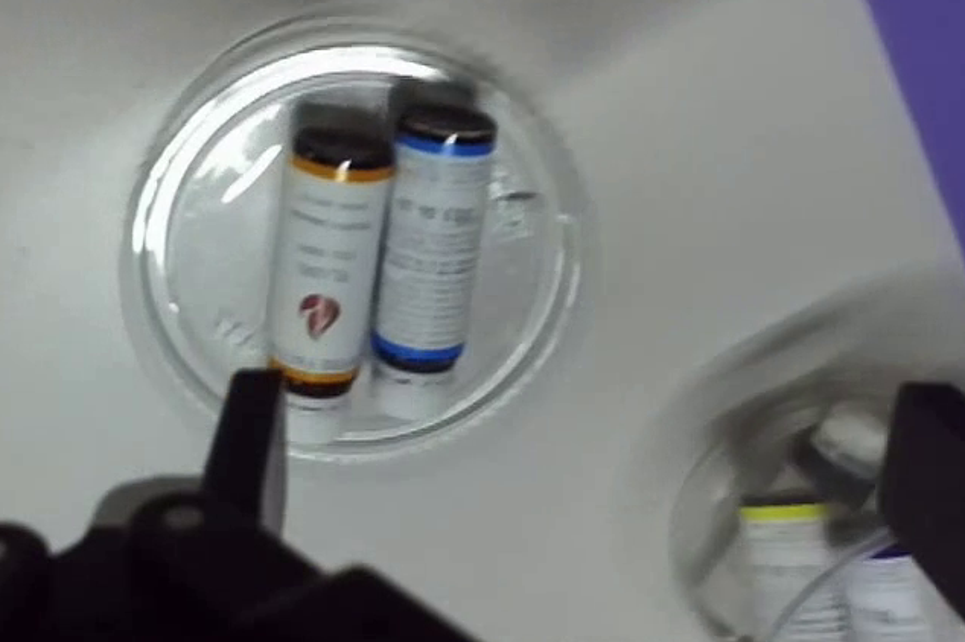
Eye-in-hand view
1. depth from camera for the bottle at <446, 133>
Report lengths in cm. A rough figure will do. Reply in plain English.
Relative to the camera, the bottle at <446, 133> sits at a depth of 26 cm.
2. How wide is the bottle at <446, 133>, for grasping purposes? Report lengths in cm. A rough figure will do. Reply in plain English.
The bottle at <446, 133> is approximately 2 cm in width.
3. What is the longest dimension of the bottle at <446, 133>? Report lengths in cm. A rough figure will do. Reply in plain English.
From one end to the other, the bottle at <446, 133> is roughly 9 cm.
